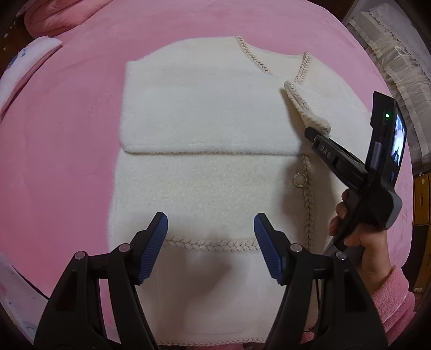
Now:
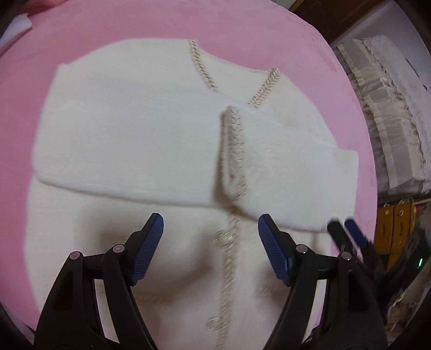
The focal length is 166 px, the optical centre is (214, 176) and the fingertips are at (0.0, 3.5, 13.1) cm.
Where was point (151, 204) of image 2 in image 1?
[245, 155]
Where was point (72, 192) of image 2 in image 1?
[168, 155]
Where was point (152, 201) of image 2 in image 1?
[246, 152]
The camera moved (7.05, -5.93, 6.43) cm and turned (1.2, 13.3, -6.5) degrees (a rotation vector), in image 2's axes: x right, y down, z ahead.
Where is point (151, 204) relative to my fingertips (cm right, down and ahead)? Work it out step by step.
Match in image 1: (245, 155)
Lens distortion: too large to triangulate
Depth by eye: about 18.7 cm
Right of the camera: about -7.5 cm
Down from the camera: about 3.4 cm
From the fingertips = (right, down, depth) - fingertips = (-7.5, 3.4, 18.7) - (0.0, 3.5, 13.1) = (-7.5, -0.1, 5.6) cm
Would the fingertips close on that exact spot? no
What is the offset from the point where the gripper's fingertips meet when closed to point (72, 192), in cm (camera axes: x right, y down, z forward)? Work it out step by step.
Match in image 1: (168, 155)
Lens distortion: too large to triangulate
Depth by eye: about 15.1 cm
Right of the camera: about -17.9 cm
Down from the camera: about 2.0 cm
From the fingertips = (right, down, depth) - fingertips = (-17.9, 2.0, 15.1) - (0.0, 3.5, 13.1) = (-17.9, -1.5, 2.0) cm
Would the fingertips close on that exact spot? no
